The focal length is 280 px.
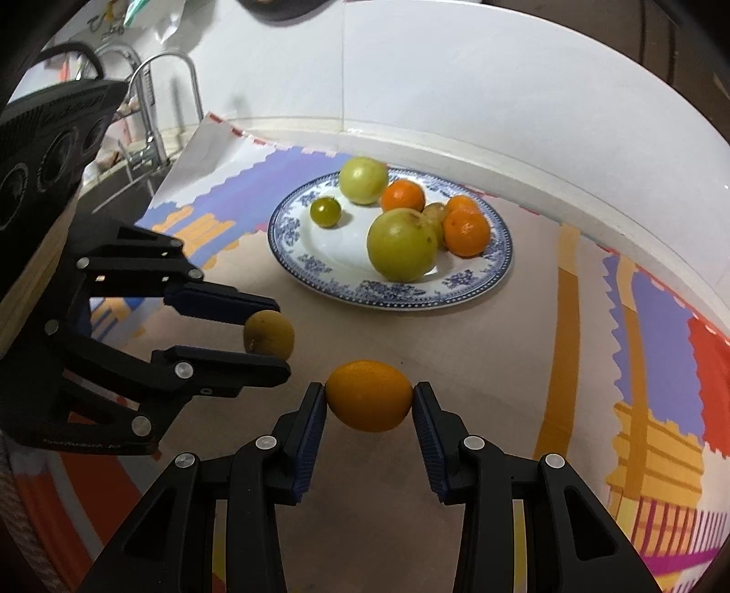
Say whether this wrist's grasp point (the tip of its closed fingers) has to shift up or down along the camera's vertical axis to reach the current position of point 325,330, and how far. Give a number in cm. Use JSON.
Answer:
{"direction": "up", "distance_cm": 2.6}

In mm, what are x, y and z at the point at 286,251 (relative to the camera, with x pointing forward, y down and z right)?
(206, -48, -63)

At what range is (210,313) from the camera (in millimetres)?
121

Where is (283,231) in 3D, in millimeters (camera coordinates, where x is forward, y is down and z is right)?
(224, -70, -73)

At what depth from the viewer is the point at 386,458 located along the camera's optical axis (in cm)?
12.8

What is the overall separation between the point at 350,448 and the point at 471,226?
17.6 cm

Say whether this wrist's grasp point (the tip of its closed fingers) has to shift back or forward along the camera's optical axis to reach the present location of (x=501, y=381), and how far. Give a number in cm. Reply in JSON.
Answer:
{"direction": "forward", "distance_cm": 2.6}

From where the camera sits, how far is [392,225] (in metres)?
0.172

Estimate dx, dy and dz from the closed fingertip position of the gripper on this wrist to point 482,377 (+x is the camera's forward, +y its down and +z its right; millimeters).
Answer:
(28, 2, 67)

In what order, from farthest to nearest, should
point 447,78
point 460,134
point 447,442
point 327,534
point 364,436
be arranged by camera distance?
1. point 460,134
2. point 447,78
3. point 364,436
4. point 327,534
5. point 447,442

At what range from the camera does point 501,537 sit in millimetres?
41

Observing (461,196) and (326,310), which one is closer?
(326,310)

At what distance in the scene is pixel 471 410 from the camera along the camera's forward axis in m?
0.144

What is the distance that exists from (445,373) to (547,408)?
7.1cm

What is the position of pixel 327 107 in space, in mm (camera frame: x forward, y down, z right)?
(319, -293, -59)

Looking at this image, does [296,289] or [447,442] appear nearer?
[447,442]

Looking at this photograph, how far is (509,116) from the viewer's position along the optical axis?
0.221 meters

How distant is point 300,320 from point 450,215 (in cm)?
14.3

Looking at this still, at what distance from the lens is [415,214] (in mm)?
171

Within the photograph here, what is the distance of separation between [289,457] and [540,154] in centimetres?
34.5

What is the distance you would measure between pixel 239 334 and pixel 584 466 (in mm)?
239

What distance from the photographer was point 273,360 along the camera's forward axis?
0.111 m

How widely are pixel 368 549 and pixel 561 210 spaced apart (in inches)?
13.80

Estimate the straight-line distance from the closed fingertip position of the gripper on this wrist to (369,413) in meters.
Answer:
0.025

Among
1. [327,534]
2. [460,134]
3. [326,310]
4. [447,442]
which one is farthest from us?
[460,134]

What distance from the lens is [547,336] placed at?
176 millimetres
